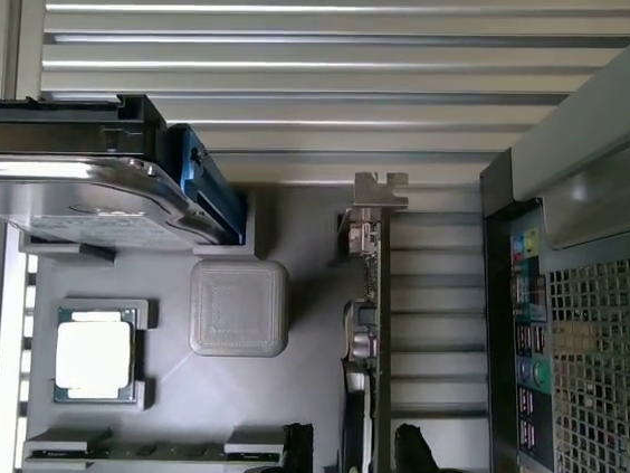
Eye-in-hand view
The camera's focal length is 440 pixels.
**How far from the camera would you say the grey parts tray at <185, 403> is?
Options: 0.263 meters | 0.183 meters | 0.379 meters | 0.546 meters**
0.263 meters

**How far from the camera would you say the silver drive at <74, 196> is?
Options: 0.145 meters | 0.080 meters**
0.145 meters

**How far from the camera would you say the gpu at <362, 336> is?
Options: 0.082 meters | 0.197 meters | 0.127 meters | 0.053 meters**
0.197 meters

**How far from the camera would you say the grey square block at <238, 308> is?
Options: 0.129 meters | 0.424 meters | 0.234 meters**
0.129 meters

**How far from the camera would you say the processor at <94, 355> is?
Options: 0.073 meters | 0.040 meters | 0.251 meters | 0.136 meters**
0.251 meters

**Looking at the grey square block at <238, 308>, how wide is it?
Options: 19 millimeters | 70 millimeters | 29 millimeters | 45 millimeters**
29 millimeters

